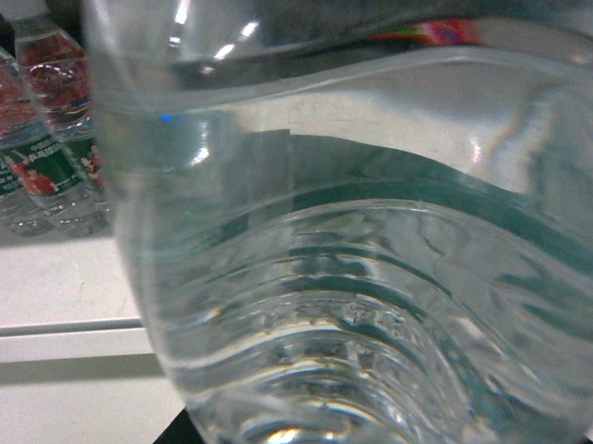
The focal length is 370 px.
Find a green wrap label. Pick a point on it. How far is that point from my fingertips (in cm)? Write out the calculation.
Where the fingertips would meet: pixel (337, 314), depth ≈ 10.1 cm
Green wrap label: pixel (42, 168), depth ≈ 33.6 cm
Ahead = object depth − fingertip depth = 33.6 − 10.1 = 23.5 cm
Right of the fingertips ≈ -25.1 cm
Down from the fingertips ≈ -8.1 cm
Distance = √(ahead² + right² + down²) = √(23.5² + (-25.1)² + (-8.1)²) = 35.3 cm
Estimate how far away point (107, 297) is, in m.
0.34
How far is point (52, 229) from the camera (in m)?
0.42
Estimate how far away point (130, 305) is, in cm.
33.2
